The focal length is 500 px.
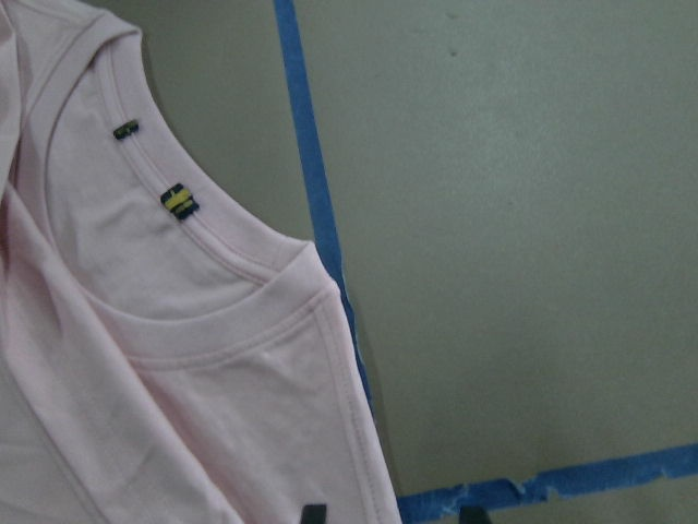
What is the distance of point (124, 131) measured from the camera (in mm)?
242

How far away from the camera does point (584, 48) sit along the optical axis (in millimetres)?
226

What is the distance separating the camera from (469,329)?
198 millimetres

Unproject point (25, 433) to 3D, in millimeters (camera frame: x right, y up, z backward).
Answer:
(-134, -72, -207)

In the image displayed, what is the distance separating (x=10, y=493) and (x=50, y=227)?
114 mm

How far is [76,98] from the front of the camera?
9.91 inches

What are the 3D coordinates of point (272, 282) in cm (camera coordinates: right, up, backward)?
(-3.3, -0.9, -21.3)

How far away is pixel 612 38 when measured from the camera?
226 mm

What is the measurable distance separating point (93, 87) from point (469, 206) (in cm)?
19.4

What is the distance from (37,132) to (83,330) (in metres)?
0.106

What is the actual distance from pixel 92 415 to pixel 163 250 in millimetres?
74

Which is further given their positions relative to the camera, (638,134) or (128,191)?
(128,191)

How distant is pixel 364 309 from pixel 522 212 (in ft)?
0.252

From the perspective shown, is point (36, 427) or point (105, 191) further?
point (105, 191)

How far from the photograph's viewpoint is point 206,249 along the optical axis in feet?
0.723

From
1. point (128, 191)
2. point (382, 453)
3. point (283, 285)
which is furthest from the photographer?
point (128, 191)

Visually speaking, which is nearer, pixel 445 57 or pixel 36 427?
pixel 36 427

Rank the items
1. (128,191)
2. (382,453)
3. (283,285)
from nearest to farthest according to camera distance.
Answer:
(382,453) < (283,285) < (128,191)

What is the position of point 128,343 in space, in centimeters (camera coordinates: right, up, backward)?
(-9.4, -3.5, -21.3)

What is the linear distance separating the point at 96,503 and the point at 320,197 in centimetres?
15.2

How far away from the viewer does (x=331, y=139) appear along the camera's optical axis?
0.750 ft

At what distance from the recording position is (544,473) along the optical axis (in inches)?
7.12

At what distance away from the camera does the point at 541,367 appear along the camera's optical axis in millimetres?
191
